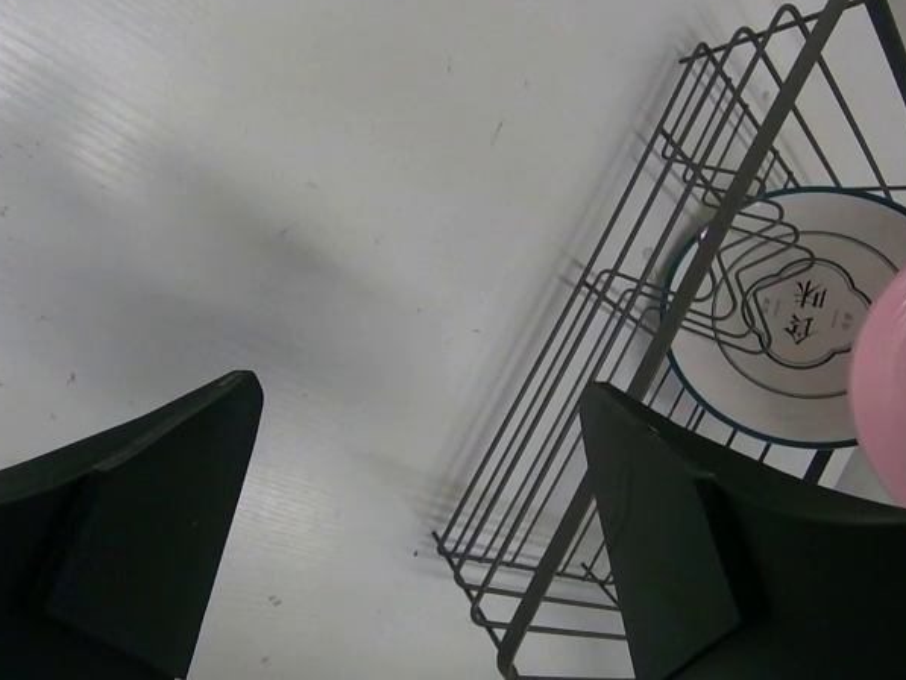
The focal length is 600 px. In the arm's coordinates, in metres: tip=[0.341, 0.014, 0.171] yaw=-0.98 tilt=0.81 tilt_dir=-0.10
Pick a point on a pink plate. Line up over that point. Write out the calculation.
Pink plate: at (894, 395)
Spot straight below the gripper: (238, 274)
Error right in the picture ≈ 0.316 m
Error up in the picture ≈ -0.075 m
Picture right, in the arm's axes = (cos(yaw), sin(yaw)) = (cos(-0.98), sin(-0.98)) = (0.557, -0.830)
Picture up, in the arm's axes = (-sin(yaw), cos(yaw)) = (0.830, 0.557)
Move = error right · picture right + error up · picture up = 0.316 · (0.557, -0.830) + (-0.075) · (0.830, 0.557) = (0.114, -0.304) m
New position = tip + move = (0.341, 0.014) + (0.114, -0.304) = (0.455, -0.290) m
Distance to move = √(0.114² + (-0.304)²) = 0.325 m
Lined up before the move (within 0.02 m)? 0.325 ≥ 0.02, so no
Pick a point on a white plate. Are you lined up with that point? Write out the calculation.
White plate: at (783, 299)
Spot straight below the gripper: (238, 274)
Error right in the picture ≈ 0.342 m
Error up in the picture ≈ -0.040 m
Picture right, in the arm's axes = (cos(yaw), sin(yaw)) = (cos(-0.98), sin(-0.98)) = (0.557, -0.830)
Picture up, in the arm's axes = (-sin(yaw), cos(yaw)) = (0.830, 0.557)
Move = error right · picture right + error up · picture up = 0.342 · (0.557, -0.830) + (-0.040) · (0.830, 0.557) = (0.157, -0.306) m
New position = tip + move = (0.341, 0.014) + (0.157, -0.306) = (0.498, -0.292) m
Distance to move = √(0.157² + (-0.306)²) = 0.344 m
Lined up (within 0.02 m)? 0.344 ≥ 0.02, so no
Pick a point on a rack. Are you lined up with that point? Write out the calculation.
Rack: at (723, 140)
Spot straight below the gripper: (238, 274)
Error right in the picture ≈ 0.363 m
Error up in the picture ≈ 0.065 m
Picture right, in the arm's axes = (cos(yaw), sin(yaw)) = (cos(-0.98), sin(-0.98)) = (0.557, -0.830)
Picture up, in the arm's axes = (-sin(yaw), cos(yaw)) = (0.830, 0.557)
Move = error right · picture right + error up · picture up = 0.363 · (0.557, -0.830) + 0.065 · (0.830, 0.557) = (0.256, -0.265) m
New position = tip + move = (0.341, 0.014) + (0.256, -0.265) = (0.597, -0.251) m
Distance to move = √(0.256² + (-0.265)²) = 0.368 m
Lined up (within 0.02 m)? 0.368 ≥ 0.02, so no
